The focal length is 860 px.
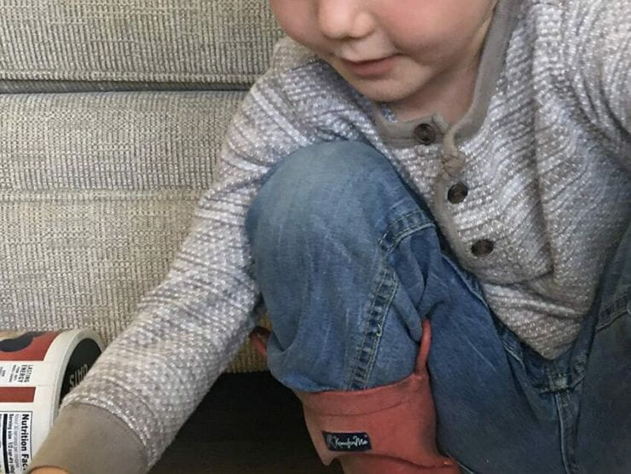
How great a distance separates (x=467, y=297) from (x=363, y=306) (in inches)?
3.5

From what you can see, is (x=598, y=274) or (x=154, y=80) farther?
(x=154, y=80)

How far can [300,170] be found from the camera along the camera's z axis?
1.96 ft

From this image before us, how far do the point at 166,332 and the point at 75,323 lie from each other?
0.31 metres

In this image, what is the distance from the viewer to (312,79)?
2.06 ft

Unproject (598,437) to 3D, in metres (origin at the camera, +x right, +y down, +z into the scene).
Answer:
(0.20, 0.14, 0.61)

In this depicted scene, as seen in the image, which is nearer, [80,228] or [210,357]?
[210,357]

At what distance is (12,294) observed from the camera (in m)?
0.88

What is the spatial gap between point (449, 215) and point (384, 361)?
0.36 ft

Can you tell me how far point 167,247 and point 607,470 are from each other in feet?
1.50

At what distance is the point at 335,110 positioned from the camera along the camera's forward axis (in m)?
0.63

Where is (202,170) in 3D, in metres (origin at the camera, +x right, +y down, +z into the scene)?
(-0.11, -0.07, 0.85)

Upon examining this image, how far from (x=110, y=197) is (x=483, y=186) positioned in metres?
0.42

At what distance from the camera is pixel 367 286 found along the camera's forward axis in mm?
581

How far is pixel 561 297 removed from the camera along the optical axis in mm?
621

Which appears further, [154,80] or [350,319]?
[154,80]

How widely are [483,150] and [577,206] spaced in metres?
0.08

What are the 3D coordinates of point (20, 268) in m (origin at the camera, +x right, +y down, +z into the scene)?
(-0.30, 0.03, 0.87)

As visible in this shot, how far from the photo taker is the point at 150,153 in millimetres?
846

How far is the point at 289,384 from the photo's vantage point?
611 millimetres

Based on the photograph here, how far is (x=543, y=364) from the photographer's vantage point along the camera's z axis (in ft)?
2.12
